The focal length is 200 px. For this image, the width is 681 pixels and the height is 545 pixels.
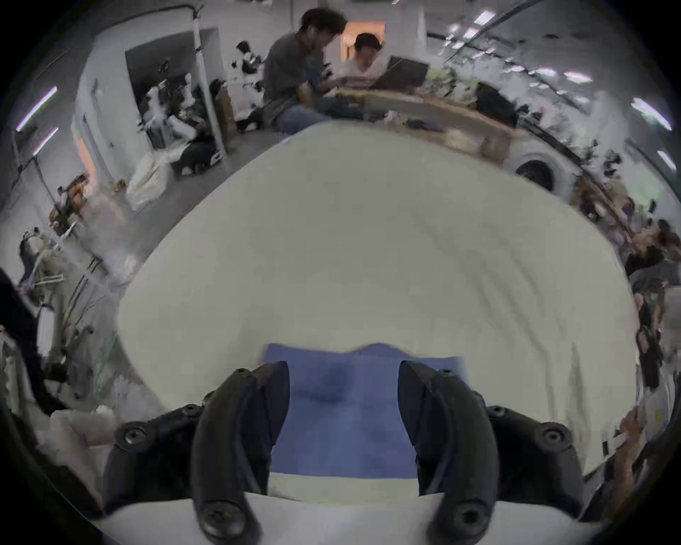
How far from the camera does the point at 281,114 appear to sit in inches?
37.21

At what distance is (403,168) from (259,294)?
0.479m

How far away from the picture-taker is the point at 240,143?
2420 millimetres

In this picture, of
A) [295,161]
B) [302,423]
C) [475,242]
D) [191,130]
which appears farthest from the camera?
[191,130]

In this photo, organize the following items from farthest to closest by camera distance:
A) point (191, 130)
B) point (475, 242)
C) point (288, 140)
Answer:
1. point (191, 130)
2. point (288, 140)
3. point (475, 242)

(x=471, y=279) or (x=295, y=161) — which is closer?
(x=471, y=279)

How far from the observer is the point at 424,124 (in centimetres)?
127.1

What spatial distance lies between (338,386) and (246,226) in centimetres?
31.0

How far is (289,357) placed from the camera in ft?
0.587

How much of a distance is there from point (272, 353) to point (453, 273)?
27.7cm

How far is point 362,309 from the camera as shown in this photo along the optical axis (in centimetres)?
25.4

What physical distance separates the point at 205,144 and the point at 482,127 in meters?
2.466

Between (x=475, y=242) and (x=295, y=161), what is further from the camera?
(x=295, y=161)

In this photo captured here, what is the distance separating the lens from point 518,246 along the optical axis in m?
0.331

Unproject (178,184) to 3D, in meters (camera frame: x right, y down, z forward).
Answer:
(-1.872, -1.030, 1.697)

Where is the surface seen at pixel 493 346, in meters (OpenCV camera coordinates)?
(0.213, 0.103, 0.218)

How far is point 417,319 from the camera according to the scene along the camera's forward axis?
246 mm

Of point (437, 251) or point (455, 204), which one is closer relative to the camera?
point (437, 251)

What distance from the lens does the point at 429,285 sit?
10.84 inches

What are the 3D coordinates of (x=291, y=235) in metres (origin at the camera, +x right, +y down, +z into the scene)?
(-0.082, -0.063, 0.327)

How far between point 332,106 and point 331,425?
4.566ft

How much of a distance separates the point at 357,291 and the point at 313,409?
157 millimetres

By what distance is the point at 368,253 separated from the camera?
0.306 metres
